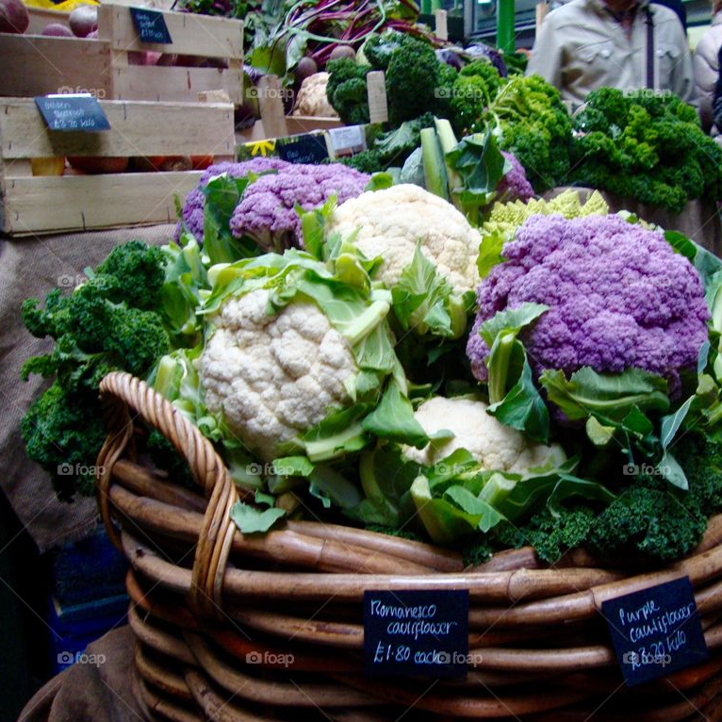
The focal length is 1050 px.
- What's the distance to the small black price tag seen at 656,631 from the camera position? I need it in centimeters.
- Approximately 75.0 cm.
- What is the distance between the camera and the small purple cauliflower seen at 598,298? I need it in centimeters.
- Approximately 86.5 cm.
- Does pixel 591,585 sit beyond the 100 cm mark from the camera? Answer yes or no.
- no
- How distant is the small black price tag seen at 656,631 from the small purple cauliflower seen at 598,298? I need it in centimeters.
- roughly 27.1 cm
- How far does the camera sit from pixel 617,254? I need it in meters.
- The depth is 0.888 m.
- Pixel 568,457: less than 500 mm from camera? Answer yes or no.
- no
